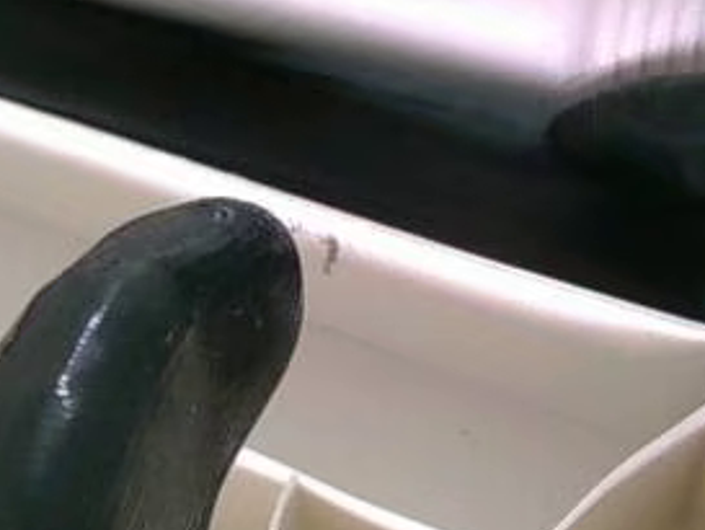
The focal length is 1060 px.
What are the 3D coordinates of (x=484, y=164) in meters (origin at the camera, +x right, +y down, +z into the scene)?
(0.035, -0.027, 0.272)

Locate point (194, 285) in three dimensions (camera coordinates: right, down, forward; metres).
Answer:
(-0.012, 0.001, 0.081)

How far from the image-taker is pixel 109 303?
73 millimetres

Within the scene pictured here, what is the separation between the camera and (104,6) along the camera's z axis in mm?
341

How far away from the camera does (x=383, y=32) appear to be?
26.4cm

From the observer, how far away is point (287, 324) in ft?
0.330

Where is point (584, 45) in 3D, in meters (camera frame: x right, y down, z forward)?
(0.055, -0.052, 0.237)

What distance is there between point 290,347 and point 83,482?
41mm

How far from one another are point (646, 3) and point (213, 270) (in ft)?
0.576

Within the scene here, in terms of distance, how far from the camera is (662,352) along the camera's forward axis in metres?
0.196

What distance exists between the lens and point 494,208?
0.261 meters

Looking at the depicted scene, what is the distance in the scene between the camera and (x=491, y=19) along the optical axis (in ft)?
0.812

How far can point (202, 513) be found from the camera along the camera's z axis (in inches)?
3.25

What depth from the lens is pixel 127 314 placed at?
7.3 cm
